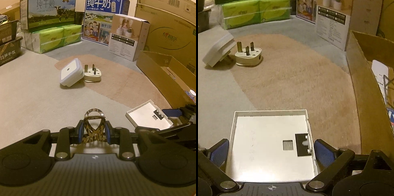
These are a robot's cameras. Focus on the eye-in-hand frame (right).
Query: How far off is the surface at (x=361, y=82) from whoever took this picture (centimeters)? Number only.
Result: 19.8
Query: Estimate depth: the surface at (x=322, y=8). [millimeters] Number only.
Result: 354
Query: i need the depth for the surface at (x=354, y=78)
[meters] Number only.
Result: 0.239
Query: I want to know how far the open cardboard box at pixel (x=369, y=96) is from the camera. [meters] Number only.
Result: 0.161
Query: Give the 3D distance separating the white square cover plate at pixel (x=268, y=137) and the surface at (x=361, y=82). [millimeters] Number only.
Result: 143
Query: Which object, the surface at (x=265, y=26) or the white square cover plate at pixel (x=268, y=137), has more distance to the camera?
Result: surface at (x=265, y=26)
